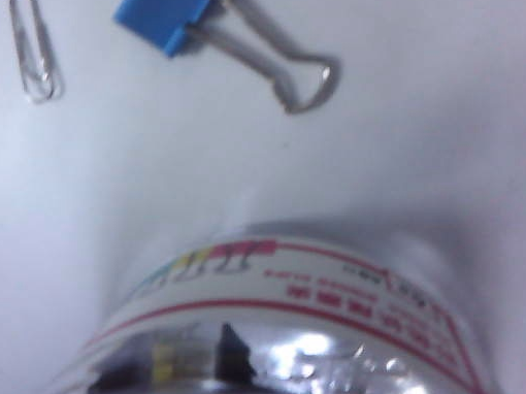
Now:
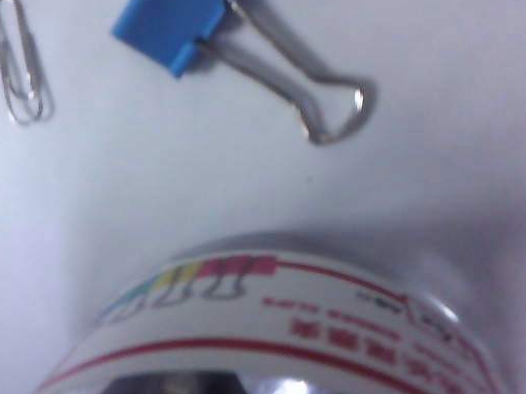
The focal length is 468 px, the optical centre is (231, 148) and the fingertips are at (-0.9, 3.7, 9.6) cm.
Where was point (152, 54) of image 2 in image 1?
[149, 37]
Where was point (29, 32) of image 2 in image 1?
[42, 22]
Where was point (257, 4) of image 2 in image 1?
out of view
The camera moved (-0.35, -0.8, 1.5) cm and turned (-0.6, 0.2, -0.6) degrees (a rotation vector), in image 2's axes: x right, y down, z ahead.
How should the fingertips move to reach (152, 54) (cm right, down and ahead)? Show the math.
In image 1: (149, 37)
Lens distortion: small
Corrected for the turn = (149, 37) rotated by (0.6, -0.2, 0.6) degrees = (148, 31)
Parallax in y = 31 − 54 = -23 px
Pixels from centre = 31 − 148 = -117 px
Depth = (focal length × move down − pixels from centre × move ahead) / parallax = (468 × (-0.8) − (-117) × 1.5) / (-23) = (-374.4 − (-175.5)) / (-23) = -198.9 / (-23) = 8.6 cm
Right of the camera = (x − centre x) × depth / focal length = (152 − 231) × 8.6 / 468 = -1.5 cm
Down from the camera = (y − centre y) × depth / focal length = (54 − 148) × 8.6 / 468 = -1.7 cm
From the fingertips = (right, down, depth) − fingertips = (-1.5, -1.7, 8.6) − (-0.9, 3.7, 9.6) = (-0.6, -5.4, -1.0) cm
Between the fingers? no
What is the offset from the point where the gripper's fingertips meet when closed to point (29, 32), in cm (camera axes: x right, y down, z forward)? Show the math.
In image 1: (42, 22)
Lens distortion: small
Corrected for the turn = (42, 22) rotated by (0.6, -0.2, 0.6) degrees = (41, 15)
Parallax in y = 15 − 32 = -17 px
Pixels from centre = 15 − 148 = -133 px
Depth = (focal length × move down − pixels from centre × move ahead) / parallax = (468 × (-0.8) − (-133) × 1.5) / (-17) = (-374.4 − (-199.5)) / (-17) = -174.9 / (-17) = 10.3 cm
Right of the camera = (x − centre x) × depth / focal length = (29 − 231) × 10.3 / 468 = -4.4 cm
Down from the camera = (y − centre y) × depth / focal length = (32 − 148) × 10.3 / 468 = -2.6 cm
From the fingertips = (right, down, depth) − fingertips = (-4.4, -2.6, 10.3) − (-0.9, 3.7, 9.6) = (-3.5, -6.3, 0.7) cm
Between the fingers? no
